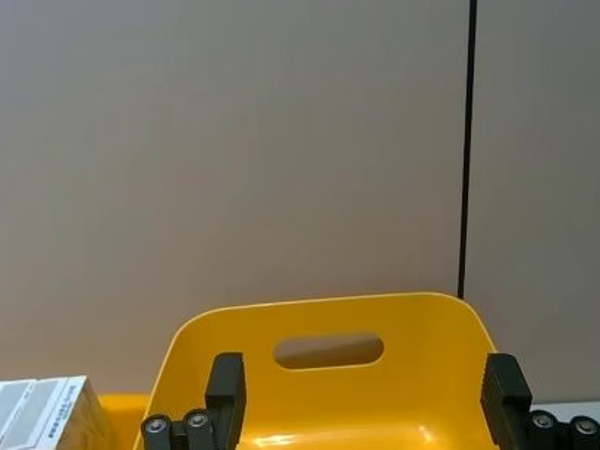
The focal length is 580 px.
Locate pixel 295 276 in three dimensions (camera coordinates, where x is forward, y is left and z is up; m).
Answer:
(0.408, 0.003, -0.037)

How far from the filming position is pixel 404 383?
0.43 metres

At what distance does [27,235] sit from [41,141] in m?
0.07

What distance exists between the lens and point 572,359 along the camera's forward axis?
426 mm

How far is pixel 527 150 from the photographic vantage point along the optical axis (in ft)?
1.16

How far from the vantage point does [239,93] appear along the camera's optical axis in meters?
0.35

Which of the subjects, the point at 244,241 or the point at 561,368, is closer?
the point at 244,241

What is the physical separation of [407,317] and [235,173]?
156mm

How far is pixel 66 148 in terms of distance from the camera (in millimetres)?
375

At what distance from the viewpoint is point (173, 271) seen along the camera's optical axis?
1.353 ft

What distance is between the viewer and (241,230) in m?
0.39

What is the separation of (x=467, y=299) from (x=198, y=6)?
0.26 metres

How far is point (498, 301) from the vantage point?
0.41m

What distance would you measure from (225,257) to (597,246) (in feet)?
0.84

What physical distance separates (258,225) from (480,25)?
183 mm

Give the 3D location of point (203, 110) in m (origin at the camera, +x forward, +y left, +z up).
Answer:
(0.357, 0.058, 0.069)

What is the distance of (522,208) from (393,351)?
0.14 metres

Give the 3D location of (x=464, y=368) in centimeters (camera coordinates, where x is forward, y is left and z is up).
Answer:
(38.8, -11.4, -9.9)

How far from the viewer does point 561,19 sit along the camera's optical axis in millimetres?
318

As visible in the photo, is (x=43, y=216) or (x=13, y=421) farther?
(x=43, y=216)

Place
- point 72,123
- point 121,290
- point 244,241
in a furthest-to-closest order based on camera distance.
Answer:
point 121,290
point 244,241
point 72,123

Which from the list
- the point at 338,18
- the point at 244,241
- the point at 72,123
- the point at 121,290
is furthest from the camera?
the point at 121,290

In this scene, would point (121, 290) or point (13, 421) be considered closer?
point (13, 421)
